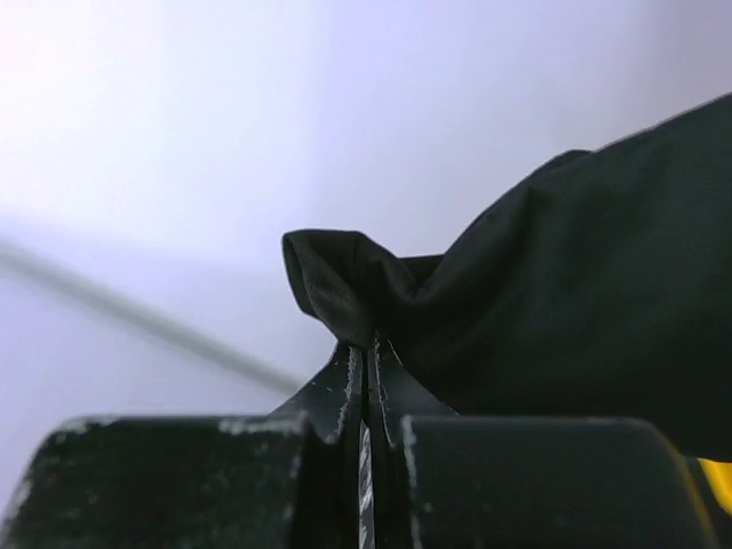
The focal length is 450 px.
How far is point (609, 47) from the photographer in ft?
1.239

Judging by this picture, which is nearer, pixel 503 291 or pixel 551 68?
pixel 503 291

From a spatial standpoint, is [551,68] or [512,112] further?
[512,112]

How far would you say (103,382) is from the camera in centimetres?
83.5

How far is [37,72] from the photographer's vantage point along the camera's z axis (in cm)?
46.6

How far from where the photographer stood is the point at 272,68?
433 millimetres

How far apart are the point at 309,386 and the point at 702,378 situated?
0.495 ft

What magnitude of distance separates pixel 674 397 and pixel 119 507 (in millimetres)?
190

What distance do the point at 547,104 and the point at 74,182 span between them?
1.954 ft

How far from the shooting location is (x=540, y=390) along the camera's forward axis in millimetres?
172

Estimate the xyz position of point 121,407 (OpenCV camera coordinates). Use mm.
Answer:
(-474, 244, 845)

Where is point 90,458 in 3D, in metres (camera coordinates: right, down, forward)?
(-0.021, 0.013, 0.033)

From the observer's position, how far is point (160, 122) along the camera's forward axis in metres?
0.504

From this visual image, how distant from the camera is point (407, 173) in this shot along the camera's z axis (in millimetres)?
521

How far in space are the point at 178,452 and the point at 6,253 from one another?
3.123ft

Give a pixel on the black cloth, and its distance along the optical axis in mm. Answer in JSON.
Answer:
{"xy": [572, 310], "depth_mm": 174}

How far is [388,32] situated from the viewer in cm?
39.2

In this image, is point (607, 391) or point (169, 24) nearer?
point (607, 391)
